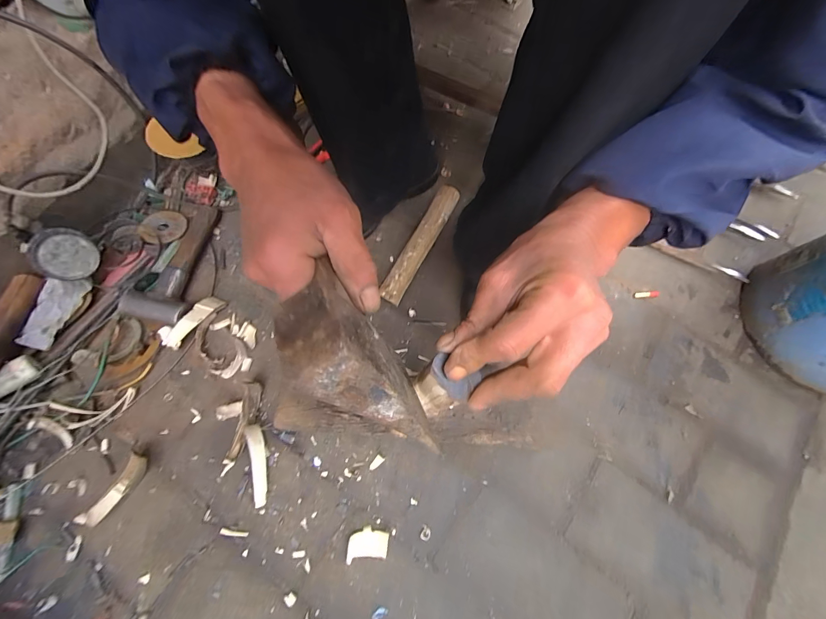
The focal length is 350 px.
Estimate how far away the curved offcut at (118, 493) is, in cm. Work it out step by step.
Endpoints: (144, 456), (89, 527)
Actual size: about 11.6 cm
Size in pixels = sqrt((144 - 89)^2 + (527 - 456)^2) = 90 px
Distance = focal length * actual size / size in pixels = 350 * 11.6 / 90 = 45.1 cm
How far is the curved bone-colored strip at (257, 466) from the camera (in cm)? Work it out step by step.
Endpoints: (252, 424), (264, 506)
Actual size: about 11.0 cm
Size in pixels = sqrt((264 - 252)^2 + (506 - 424)^2) = 83 px
Distance = focal length * actual size / size in pixels = 350 * 11.0 / 83 = 46.4 cm
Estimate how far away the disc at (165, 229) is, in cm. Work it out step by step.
Endpoints: (138, 235), (187, 219)
Actual size: about 8.2 cm
Size in pixels = sqrt((187 - 138)^2 + (235 - 219)^2) = 52 px
Distance = focal length * actual size / size in pixels = 350 * 8.2 / 52 = 55.2 cm
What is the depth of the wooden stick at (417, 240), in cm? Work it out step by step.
Endpoints: (453, 186), (386, 301)
Actual size: about 21.1 cm
Size in pixels = sqrt((453 - 386)^2 + (301 - 186)^2) = 133 px
Distance = focal length * actual size / size in pixels = 350 * 21.1 / 133 = 55.5 cm
